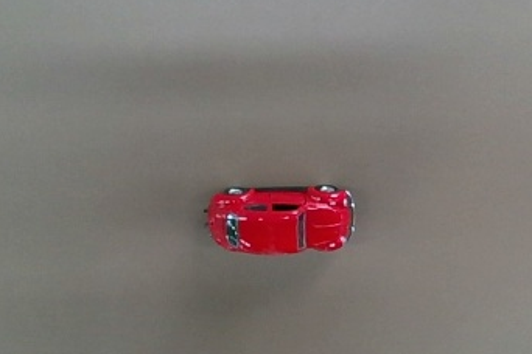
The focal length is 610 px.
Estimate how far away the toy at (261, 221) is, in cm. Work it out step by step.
Physical size ≈ 10.3 cm
Edges: (207, 223), (353, 218)
Size in the image = √((353 - 207)² + (223 - 218)²) = 146 px
Distance = focal length × physical size / size in the image = 610 × 10.3 / 146 = 43.0 cm
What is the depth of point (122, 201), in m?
0.463
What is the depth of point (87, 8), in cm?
41.8
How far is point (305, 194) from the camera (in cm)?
43.3
